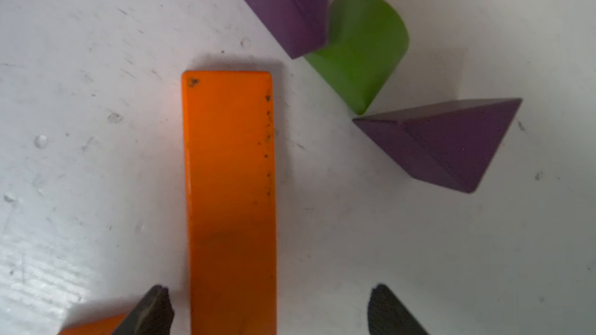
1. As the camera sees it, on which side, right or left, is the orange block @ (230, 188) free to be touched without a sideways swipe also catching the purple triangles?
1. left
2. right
1
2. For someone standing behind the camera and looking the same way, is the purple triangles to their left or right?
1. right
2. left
1
